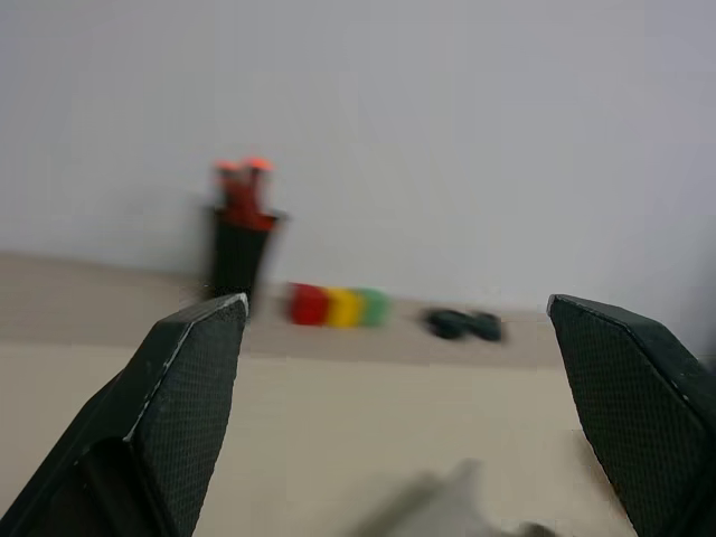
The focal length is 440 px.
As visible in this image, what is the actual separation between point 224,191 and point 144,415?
1.378 ft

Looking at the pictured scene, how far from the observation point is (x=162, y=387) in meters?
0.063

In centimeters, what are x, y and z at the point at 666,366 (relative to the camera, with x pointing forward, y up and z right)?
(6.6, -1.4, 4.7)

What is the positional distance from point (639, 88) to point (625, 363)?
90.6cm

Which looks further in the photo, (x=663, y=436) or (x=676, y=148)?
(x=676, y=148)

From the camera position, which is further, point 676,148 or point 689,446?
point 676,148

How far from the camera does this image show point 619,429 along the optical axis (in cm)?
7.5

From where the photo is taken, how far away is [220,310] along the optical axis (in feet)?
0.286

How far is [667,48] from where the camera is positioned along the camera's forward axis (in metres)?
0.771

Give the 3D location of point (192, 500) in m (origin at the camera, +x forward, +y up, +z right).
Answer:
(0.071, -0.037, -0.027)

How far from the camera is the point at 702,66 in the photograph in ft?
2.614

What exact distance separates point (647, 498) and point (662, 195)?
0.976 metres

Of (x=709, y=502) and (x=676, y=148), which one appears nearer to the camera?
(x=709, y=502)

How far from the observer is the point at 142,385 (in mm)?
62

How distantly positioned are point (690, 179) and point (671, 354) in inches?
40.15

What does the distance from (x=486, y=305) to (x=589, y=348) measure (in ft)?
2.440

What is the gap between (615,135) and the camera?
78.1cm

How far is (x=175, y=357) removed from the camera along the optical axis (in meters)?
0.067

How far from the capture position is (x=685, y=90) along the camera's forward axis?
2.618 ft

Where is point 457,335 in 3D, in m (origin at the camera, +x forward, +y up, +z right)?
(0.626, -0.089, 0.142)
